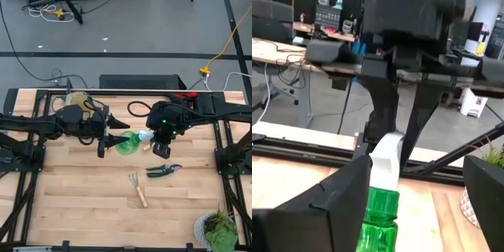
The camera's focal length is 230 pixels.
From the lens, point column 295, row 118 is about 269.7 cm away.
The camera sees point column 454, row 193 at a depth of 61.7 cm.
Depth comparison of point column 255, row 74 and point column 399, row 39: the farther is point column 255, row 74.
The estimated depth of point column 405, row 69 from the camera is 19.3 cm.
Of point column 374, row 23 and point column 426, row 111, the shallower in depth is point column 374, row 23.
